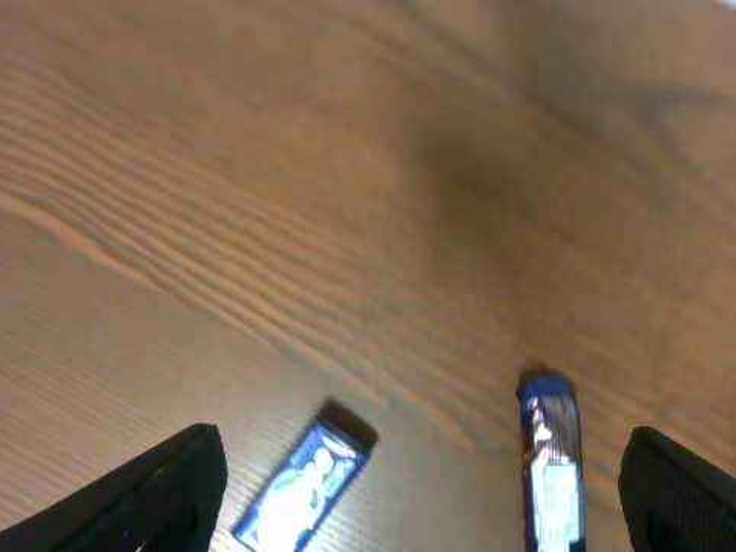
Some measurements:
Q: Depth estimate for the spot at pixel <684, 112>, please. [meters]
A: 0.312 m.
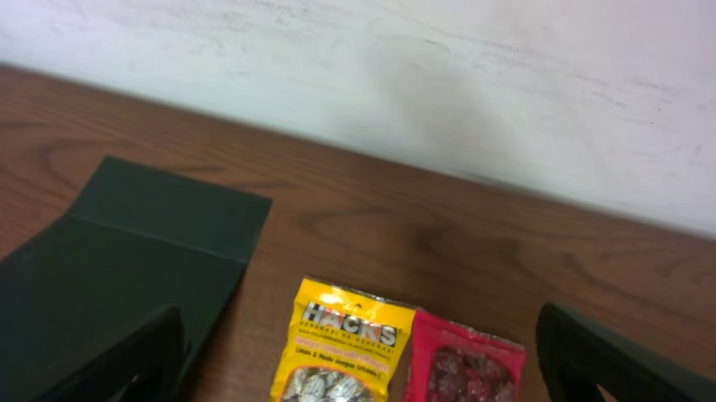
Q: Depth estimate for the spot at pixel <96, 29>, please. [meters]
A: 0.402 m.
